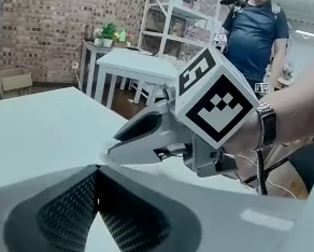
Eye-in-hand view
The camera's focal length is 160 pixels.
Depth of the spot at column 2, row 185 from the viewer? (Unit: m) -> 0.162m
What distance separates the spot at column 128, row 63 from the camera? (Unit: m) -> 1.082m
How far off is the spot at column 72, row 60 from whoever took this picture? (Unit: m) -> 1.940m
